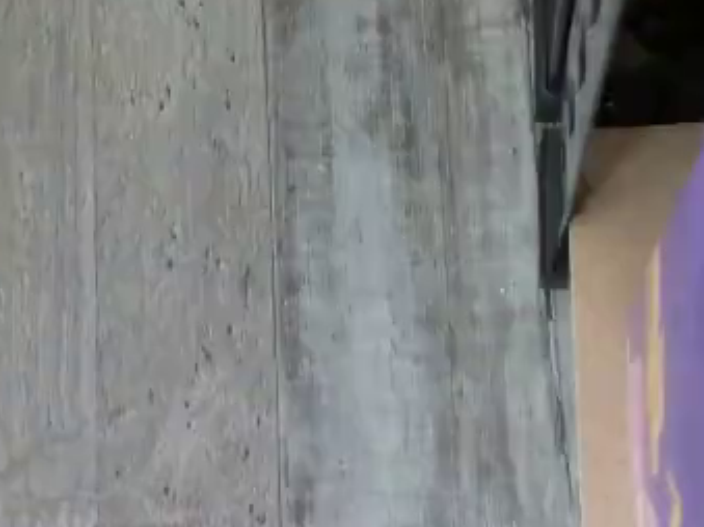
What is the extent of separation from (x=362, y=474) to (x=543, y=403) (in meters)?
0.06

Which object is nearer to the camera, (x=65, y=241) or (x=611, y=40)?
(x=611, y=40)

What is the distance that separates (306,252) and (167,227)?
0.04m

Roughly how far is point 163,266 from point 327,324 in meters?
0.06

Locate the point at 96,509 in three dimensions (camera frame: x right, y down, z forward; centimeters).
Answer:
(-7.9, 7.6, 39.6)

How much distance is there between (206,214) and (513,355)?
0.11m

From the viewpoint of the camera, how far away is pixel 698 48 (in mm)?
277

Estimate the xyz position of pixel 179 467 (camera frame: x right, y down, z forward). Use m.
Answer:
(-0.053, 0.064, 0.396)

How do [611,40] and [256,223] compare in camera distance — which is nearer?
[611,40]

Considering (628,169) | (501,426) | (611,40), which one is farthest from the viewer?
(501,426)

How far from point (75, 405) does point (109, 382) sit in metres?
0.01

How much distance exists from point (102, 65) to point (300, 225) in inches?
3.25

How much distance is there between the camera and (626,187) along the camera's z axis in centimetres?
32.3

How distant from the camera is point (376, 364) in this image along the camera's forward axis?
0.40 m

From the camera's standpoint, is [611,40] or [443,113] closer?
[611,40]

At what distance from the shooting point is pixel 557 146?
391 mm

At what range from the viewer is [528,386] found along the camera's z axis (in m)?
0.39

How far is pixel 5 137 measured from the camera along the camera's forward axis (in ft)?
1.38

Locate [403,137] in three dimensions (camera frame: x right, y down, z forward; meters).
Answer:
(0.017, -0.040, 0.406)

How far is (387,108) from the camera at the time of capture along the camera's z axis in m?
0.41

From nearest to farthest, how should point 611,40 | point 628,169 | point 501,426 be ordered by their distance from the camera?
point 611,40
point 628,169
point 501,426

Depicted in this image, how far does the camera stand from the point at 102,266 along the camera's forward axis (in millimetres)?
409

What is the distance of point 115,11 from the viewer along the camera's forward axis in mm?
423
